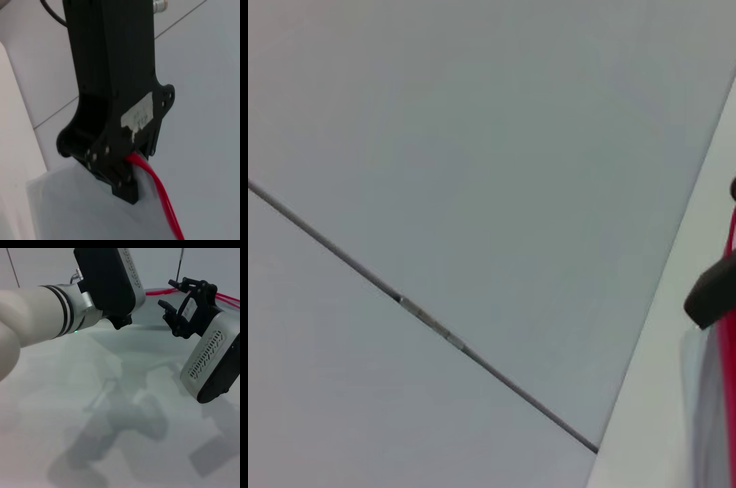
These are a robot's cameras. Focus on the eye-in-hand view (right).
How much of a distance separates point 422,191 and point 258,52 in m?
0.11

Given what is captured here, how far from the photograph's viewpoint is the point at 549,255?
0.49 metres

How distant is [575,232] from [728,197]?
12.2 cm

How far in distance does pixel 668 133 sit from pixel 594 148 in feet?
0.26

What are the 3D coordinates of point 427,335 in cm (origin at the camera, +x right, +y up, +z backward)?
(-3.3, -4.8, -42.8)

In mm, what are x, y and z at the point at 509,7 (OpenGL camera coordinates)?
(10, 138, -480)

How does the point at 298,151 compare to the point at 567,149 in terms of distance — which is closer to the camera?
the point at 298,151

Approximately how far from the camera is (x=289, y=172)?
38.2 cm

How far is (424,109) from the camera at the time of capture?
43.5cm

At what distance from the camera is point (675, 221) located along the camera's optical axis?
573 mm

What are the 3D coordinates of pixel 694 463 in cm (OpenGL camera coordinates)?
(10.8, -11.7, -44.8)

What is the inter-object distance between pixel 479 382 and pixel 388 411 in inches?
2.36

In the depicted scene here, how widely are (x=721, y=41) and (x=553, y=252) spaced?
0.811 ft

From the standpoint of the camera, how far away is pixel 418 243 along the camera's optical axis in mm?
428

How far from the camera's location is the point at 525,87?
484 mm

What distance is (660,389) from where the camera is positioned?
495 millimetres

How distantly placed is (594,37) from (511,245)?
6.10 inches

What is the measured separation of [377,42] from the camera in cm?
41.8

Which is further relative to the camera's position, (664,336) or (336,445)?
(664,336)

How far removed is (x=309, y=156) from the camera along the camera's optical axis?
15.35 inches

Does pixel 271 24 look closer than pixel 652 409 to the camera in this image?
Yes
